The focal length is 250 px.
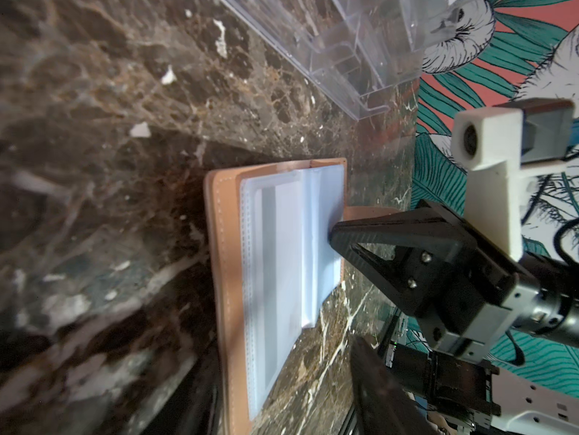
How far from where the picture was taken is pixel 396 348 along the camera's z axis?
44.1 centimetres

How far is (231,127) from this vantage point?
0.107m

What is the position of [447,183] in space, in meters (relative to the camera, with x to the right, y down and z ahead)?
(0.400, -0.080, 0.632)

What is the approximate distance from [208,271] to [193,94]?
0.215ft

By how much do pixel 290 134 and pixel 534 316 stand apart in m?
0.198

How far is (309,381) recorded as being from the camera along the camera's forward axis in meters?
0.202

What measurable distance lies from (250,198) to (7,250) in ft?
0.217

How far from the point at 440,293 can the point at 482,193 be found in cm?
6.8

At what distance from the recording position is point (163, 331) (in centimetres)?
9.0

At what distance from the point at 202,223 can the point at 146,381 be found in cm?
5.5

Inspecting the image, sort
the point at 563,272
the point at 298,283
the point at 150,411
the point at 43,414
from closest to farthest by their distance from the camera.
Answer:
1. the point at 43,414
2. the point at 150,411
3. the point at 298,283
4. the point at 563,272

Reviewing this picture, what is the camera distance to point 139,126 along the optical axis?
0.249 ft

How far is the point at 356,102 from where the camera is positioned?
22.8 centimetres

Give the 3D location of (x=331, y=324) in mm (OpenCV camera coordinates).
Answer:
(38, 92, 233)

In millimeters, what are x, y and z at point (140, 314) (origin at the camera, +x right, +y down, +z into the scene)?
(-50, 30, 83)

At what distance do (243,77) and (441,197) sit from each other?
673mm

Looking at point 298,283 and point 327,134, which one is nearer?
point 298,283

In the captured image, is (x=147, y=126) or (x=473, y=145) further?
(x=473, y=145)

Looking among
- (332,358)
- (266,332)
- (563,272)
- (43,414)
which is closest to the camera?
(43,414)

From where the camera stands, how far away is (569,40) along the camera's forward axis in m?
0.489

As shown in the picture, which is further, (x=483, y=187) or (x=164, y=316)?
(x=483, y=187)

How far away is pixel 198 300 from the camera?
0.102 metres

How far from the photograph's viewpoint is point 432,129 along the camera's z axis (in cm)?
63.3
